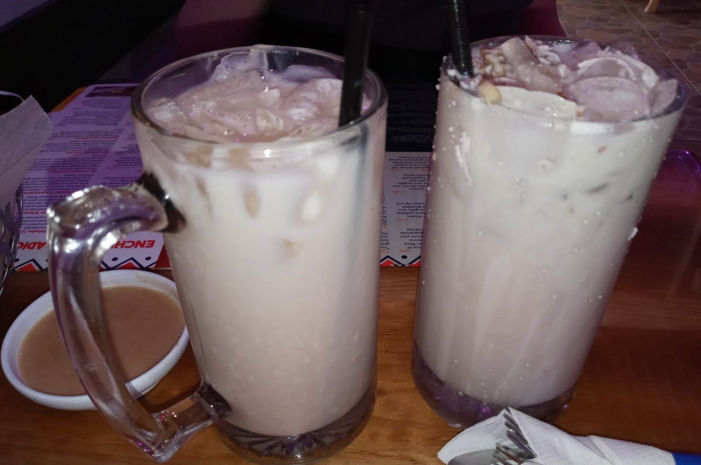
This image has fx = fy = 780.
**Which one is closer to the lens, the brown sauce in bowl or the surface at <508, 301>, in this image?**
the surface at <508, 301>

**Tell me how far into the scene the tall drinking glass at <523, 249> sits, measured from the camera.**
28.0 cm

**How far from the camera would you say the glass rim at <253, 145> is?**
24.2 cm

